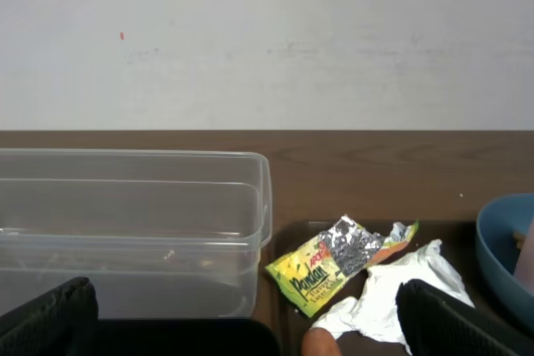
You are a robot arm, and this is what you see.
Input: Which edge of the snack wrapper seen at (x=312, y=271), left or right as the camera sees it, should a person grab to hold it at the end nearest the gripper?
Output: left
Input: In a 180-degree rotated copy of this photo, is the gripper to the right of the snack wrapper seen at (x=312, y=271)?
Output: yes
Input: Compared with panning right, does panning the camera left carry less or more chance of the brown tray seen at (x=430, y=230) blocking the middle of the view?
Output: less
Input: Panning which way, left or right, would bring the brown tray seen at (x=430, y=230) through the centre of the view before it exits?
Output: right
